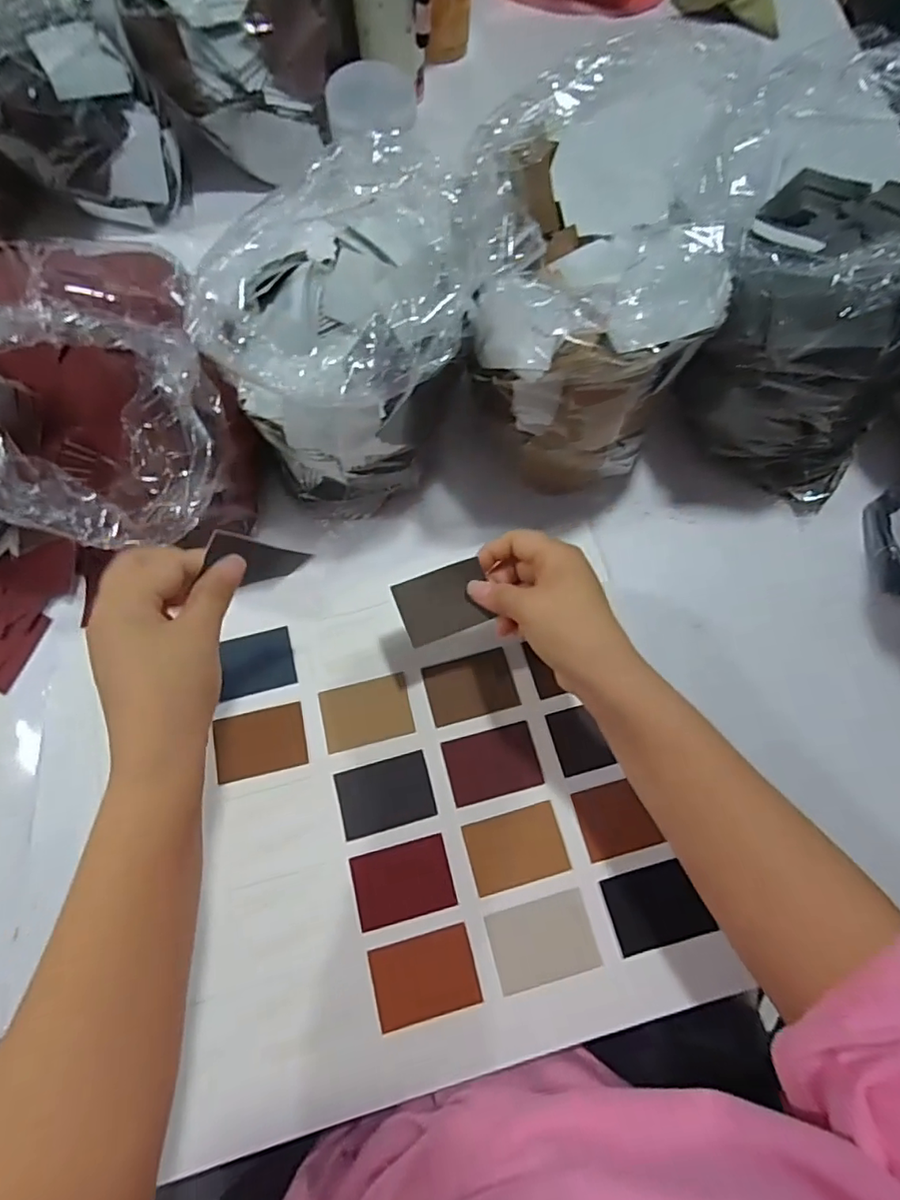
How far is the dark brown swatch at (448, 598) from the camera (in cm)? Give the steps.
Endpoints: (397, 610), (484, 578)
True size ~ 6.5 cm
Size in the image = sqrt((484 - 397)**2 + (610 - 578)**2) = 93 px
Focal length ~ 560 px
Distance from the camera = focal length * true size / size in the image = 560 * 6.5 / 93 = 39.1 cm
